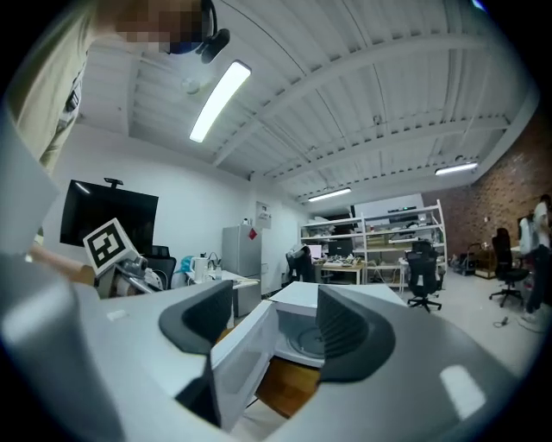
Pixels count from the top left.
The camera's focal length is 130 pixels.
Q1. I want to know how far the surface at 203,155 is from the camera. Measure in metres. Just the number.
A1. 2.41

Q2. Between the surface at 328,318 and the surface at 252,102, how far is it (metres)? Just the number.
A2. 2.22

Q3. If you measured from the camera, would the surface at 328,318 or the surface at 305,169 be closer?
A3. surface at 328,318

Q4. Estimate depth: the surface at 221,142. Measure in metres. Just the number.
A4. 2.18

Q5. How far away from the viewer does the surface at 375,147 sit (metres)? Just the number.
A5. 2.04

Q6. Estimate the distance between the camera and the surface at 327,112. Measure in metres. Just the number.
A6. 1.70

